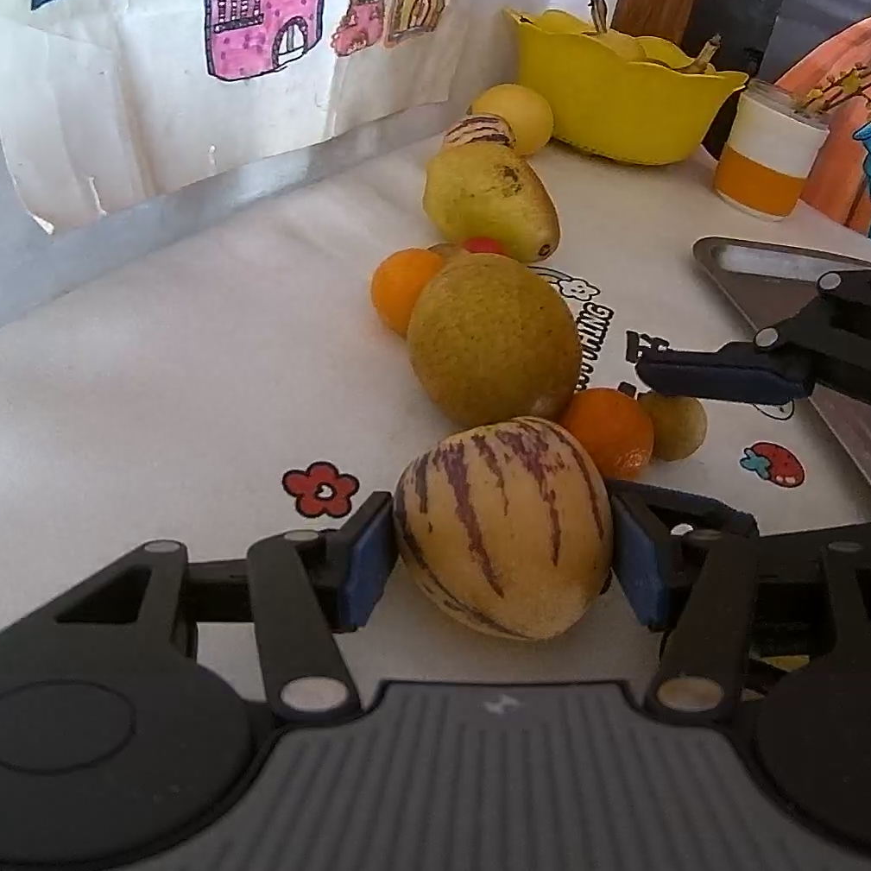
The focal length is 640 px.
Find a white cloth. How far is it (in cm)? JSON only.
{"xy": [110, 412], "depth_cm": 15.9}
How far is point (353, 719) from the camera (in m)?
0.06
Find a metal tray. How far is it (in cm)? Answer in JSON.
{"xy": [774, 282], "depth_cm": 38.7}
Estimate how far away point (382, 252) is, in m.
0.29
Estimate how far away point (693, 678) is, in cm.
6.2
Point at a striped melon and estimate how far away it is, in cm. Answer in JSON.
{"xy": [504, 526], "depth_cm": 12.2}
